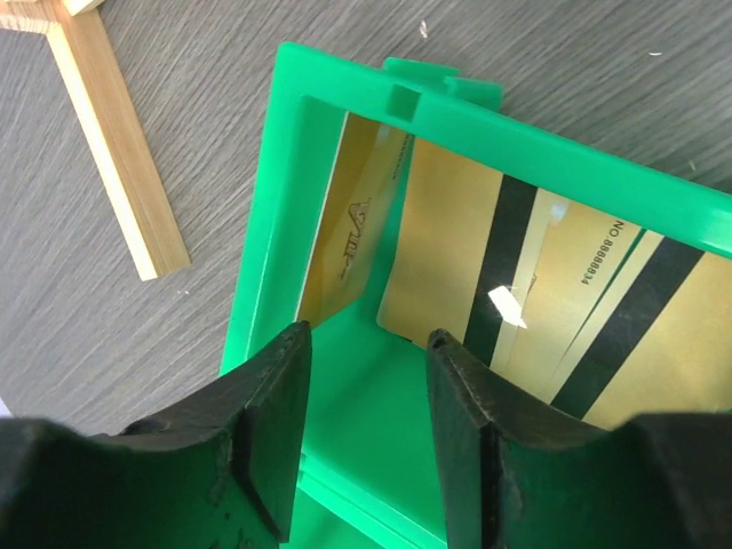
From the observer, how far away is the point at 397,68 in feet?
0.38

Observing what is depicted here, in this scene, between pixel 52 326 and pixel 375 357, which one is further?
pixel 52 326

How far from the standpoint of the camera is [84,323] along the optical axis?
337 millimetres

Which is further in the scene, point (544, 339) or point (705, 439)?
point (544, 339)

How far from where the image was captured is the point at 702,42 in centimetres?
14.2

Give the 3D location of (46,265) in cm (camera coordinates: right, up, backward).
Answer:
(-21.6, 0.6, -33.7)

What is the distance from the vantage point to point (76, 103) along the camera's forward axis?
0.24 metres

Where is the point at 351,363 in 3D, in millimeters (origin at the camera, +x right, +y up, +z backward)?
(-5, -35, -194)

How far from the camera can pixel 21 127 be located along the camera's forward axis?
0.995 feet

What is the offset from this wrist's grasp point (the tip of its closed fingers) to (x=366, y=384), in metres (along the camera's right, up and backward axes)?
(0.000, -0.022, -0.037)

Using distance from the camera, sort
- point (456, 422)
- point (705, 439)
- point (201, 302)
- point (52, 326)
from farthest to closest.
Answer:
point (52, 326), point (201, 302), point (456, 422), point (705, 439)

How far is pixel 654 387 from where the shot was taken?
0.17 meters

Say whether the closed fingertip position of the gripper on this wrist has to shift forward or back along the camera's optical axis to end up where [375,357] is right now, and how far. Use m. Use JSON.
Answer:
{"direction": "forward", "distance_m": 0.052}

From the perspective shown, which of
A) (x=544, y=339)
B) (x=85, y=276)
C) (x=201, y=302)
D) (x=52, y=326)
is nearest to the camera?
(x=544, y=339)

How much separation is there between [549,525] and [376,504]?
4.07 inches

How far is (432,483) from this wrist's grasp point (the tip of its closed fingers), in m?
0.05

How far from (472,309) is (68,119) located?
0.815 feet

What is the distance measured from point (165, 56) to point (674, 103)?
0.702 feet

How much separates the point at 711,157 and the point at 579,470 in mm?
145

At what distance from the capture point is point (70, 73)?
0.769 ft

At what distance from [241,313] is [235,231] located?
10.5 cm

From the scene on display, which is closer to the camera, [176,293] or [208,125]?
[208,125]

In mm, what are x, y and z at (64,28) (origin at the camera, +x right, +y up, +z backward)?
(-139, 114, -230)

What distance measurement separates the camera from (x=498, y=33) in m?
0.17

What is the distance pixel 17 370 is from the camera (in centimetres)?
40.3

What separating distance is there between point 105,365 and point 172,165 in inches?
6.55

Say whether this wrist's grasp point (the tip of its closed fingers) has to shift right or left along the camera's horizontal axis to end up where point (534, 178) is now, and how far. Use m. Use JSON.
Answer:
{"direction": "right", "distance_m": 0.034}
